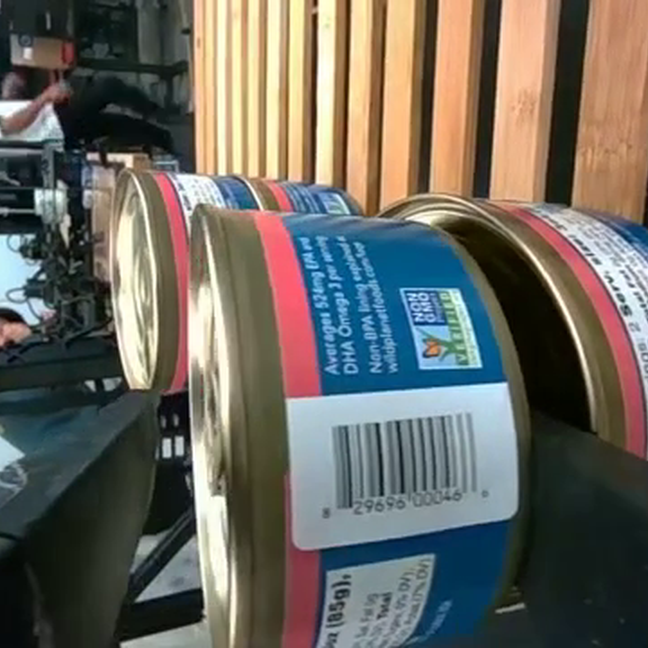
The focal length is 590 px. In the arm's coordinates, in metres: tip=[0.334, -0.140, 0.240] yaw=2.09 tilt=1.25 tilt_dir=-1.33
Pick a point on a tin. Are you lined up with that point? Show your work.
Tin: at (357, 387)
Going straight down, the gripper lands at: (630, 393)
Offset right in the image ≈ 0.029 m (measured in the arm's xy plane; from this camera angle, the point appears left of the landing spot)
Offset up in the image ≈ 0.012 m
Image right, in the arm's axes = (cos(yaw), sin(yaw)) = (cos(2.09), sin(2.09)) = (-0.496, 0.868)
Image up, in the arm's axes = (-sin(yaw), cos(yaw)) = (-0.868, -0.496)
Move = offset right × image right + offset up × image up = 0.029 × (-0.496, 0.868) + 0.012 × (-0.868, -0.496) = (-0.025, 0.019) m
Goal = tip + move = (0.334, -0.140) + (-0.025, 0.019) = (0.309, -0.121) m
Length of the move = √((-0.025)² + 0.019²) = 0.031 m
Lined up (within 0.02 m)? 0.031 ≥ 0.02, so no
